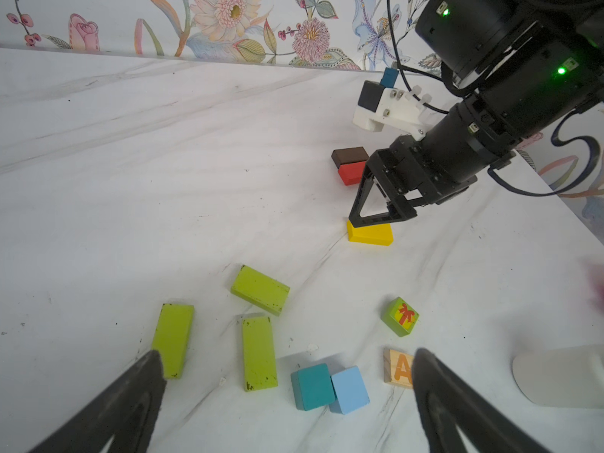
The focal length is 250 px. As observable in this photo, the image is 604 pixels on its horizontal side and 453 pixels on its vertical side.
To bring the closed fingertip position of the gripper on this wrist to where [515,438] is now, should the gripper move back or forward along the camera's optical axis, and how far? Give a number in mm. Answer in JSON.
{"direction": "back", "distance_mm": 33}

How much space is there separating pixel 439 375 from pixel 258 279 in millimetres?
223

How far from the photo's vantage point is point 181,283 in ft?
0.909

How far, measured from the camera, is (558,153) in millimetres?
598

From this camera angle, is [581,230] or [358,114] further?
[581,230]

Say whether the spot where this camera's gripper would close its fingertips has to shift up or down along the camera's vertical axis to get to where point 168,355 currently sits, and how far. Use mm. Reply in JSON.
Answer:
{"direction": "down", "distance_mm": 61}

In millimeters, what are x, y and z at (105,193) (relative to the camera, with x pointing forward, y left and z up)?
(306, 248, 39)

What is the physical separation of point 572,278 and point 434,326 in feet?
0.939

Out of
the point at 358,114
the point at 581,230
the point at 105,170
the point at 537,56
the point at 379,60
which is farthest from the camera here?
the point at 379,60

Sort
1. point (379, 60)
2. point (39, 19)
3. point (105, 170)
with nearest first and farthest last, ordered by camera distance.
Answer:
point (105, 170) < point (39, 19) < point (379, 60)

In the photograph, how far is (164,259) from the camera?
0.285 m

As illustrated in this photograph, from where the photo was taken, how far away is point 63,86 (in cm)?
37.6

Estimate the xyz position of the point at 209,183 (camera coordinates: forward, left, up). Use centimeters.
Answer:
(35.2, 13.2, 5.8)

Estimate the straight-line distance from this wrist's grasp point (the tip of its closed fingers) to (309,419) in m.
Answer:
0.195

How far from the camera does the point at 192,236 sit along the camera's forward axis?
308 mm

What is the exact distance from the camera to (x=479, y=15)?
18.4 centimetres

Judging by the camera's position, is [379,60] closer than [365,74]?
No

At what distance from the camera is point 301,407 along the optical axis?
0.233 meters

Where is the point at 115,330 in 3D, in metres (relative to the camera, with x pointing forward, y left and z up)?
(0.240, 0.182, -0.094)

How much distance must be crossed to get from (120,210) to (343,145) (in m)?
0.360

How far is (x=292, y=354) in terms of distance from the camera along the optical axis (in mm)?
270

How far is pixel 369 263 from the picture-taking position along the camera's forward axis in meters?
0.350

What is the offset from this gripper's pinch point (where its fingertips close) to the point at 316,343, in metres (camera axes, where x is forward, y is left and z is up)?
(0.187, -0.021, -0.070)

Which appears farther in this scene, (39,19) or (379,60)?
(379,60)

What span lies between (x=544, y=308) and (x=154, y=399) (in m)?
0.498

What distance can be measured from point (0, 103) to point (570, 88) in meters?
0.630

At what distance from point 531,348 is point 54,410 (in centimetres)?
51.7
